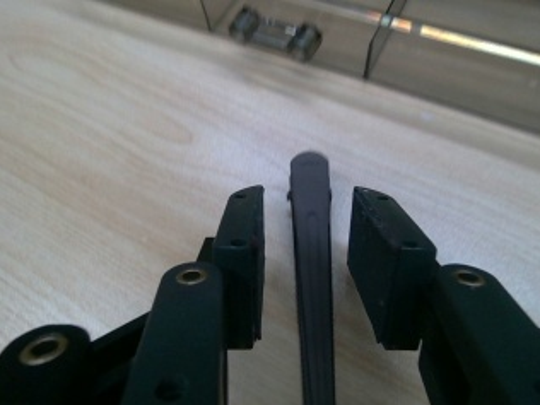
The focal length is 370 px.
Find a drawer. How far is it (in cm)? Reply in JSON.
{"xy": [470, 77], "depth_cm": 12.2}
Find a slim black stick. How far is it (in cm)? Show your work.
Pixel: (310, 257)
Endpoints: (296, 281), (330, 280)
Span in the image = sqrt((330 - 296)^2 + (281 - 280)^2) = 34 px
Physical span: about 1.0 cm
Depth = focal length * physical span / span in the image = 370 * 1.0 / 34 = 10.9 cm
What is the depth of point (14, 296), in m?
0.118
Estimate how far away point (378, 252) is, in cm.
7.8
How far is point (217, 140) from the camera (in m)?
0.139
